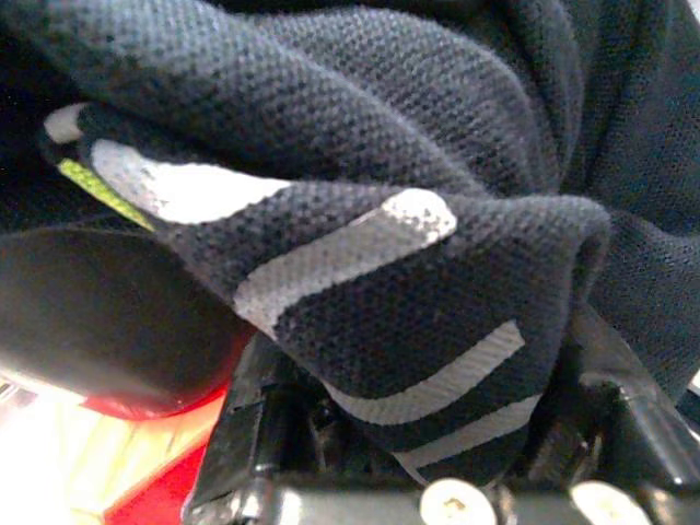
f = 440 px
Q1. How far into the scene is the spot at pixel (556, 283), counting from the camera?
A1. 5.2 centimetres.

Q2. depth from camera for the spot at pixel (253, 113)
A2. 4.9 centimetres.

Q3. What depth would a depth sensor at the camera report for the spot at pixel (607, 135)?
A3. 8.6 centimetres.

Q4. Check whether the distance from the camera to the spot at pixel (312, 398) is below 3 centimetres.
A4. No.

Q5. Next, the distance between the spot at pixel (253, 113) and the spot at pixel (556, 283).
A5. 4.0 centimetres.

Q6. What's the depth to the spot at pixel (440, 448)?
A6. 6.1 centimetres.

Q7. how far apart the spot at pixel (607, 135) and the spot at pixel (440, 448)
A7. 6.8 centimetres.

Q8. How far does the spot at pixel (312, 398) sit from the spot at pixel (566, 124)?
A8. 5.5 centimetres.

